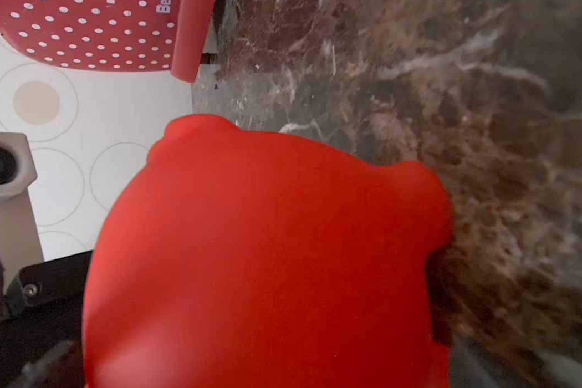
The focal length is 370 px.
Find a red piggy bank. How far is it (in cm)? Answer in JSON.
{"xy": [266, 364], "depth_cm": 8.0}
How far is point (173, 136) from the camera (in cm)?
11.8
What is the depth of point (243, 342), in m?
0.080
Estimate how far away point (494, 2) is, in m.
0.094
